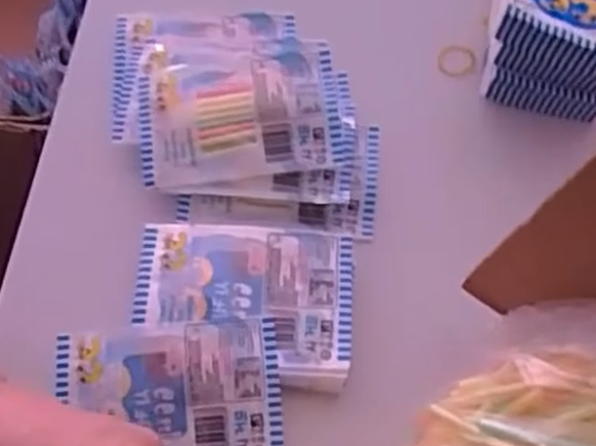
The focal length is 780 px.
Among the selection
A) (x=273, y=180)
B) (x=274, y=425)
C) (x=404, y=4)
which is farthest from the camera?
(x=404, y=4)

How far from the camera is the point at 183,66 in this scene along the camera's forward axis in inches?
16.46

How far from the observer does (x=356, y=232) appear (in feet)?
1.36

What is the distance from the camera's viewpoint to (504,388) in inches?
11.32

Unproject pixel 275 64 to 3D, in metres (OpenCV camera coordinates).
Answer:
(-0.012, -0.084, 0.410)

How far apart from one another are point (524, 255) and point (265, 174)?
0.14 metres

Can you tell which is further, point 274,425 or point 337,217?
point 337,217

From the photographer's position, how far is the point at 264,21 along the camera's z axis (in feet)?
1.49

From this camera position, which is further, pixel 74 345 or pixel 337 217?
pixel 337 217

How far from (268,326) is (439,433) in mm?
102

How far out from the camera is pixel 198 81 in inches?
16.17

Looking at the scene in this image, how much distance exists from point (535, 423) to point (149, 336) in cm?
17.8

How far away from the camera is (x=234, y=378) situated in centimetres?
35.9

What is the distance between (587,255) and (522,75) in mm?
165

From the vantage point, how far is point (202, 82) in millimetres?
411

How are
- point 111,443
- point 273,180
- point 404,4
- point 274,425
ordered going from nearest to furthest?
1. point 111,443
2. point 274,425
3. point 273,180
4. point 404,4

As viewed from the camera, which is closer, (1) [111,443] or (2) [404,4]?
(1) [111,443]

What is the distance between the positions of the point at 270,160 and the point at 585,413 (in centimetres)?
19.6

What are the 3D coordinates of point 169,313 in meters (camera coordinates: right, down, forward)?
(-0.061, 0.043, 0.367)

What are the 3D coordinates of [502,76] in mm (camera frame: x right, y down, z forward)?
(114, -81, 429)

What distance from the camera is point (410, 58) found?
0.60 meters

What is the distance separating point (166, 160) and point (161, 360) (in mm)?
103

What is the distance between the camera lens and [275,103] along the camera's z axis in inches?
15.77
